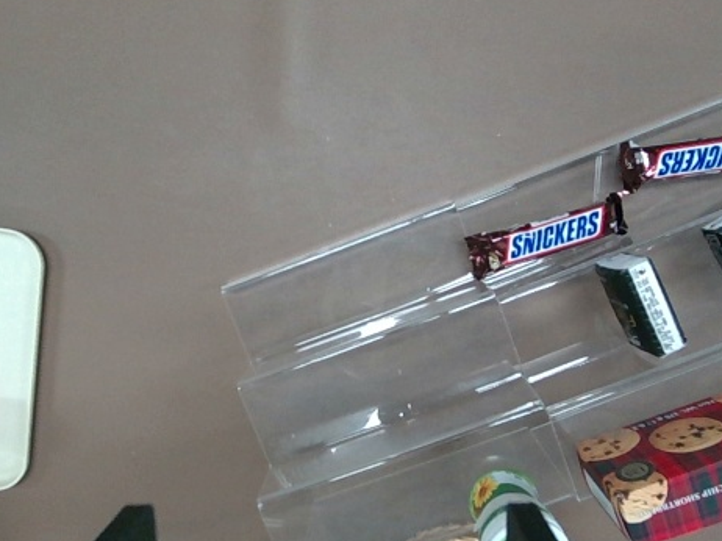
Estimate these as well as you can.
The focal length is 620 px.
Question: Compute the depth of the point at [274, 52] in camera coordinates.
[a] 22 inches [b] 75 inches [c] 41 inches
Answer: a

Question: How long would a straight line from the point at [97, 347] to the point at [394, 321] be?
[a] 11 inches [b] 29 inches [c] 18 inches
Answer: a

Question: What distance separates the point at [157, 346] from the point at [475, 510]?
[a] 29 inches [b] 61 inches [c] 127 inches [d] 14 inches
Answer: d

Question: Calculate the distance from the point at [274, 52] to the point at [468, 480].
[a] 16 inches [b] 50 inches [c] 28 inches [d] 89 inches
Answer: a

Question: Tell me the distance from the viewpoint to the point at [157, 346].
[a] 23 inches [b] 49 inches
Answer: a

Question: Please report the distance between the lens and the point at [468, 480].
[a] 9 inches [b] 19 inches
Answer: b

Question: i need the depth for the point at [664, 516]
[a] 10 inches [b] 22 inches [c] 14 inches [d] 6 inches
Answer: c

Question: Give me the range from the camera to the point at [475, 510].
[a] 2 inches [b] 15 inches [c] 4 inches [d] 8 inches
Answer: b

